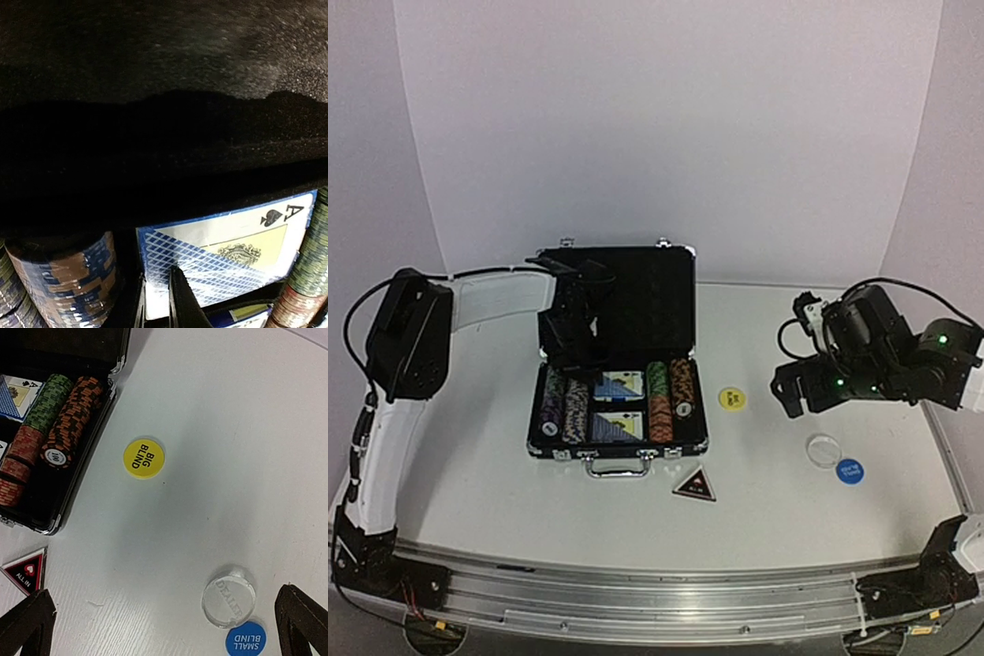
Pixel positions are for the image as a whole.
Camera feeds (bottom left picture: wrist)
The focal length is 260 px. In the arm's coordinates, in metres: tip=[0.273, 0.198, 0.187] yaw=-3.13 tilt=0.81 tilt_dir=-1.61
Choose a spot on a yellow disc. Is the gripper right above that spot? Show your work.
Yellow disc: pixel (144, 458)
Spot straight below the gripper: (154, 580)
Offset right in the picture ≈ -0.012 m
Offset up in the picture ≈ 0.144 m
Picture right, in the arm's axes = (cos(yaw), sin(yaw)) = (cos(-3.13), sin(-3.13)) = (-1.000, -0.012)
Picture up, in the arm's axes = (-sin(yaw), cos(yaw)) = (0.012, -1.000)
Move = offset right × picture right + offset up × picture up = -0.012 × (-1.000, -0.012) + 0.144 × (0.012, -1.000) = (0.014, -0.144) m
Target = tip + move = (0.273, 0.198) + (0.014, -0.144) = (0.287, 0.054) m
Distance to move = √(0.014² + (-0.144)²) = 0.145 m
Lined up (within 0.02 m)? 0.145 ≥ 0.02, so no
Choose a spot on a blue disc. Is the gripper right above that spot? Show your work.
Blue disc: pixel (245, 639)
Spot straight below the gripper: (154, 580)
Offset right in the picture ≈ 0.103 m
Offset up in the picture ≈ -0.078 m
Picture right, in the arm's axes = (cos(yaw), sin(yaw)) = (cos(-3.13), sin(-3.13)) = (-1.000, -0.012)
Picture up, in the arm's axes = (-sin(yaw), cos(yaw)) = (0.012, -1.000)
Move = offset right × picture right + offset up × picture up = 0.103 × (-1.000, -0.012) + (-0.078) × (0.012, -1.000) = (-0.104, 0.077) m
Target = tip + move = (0.273, 0.198) + (-0.104, 0.077) = (0.169, 0.275) m
Distance to move = √((-0.104)² + 0.077²) = 0.129 m
Lined up (within 0.02 m)? 0.129 ≥ 0.02, so no
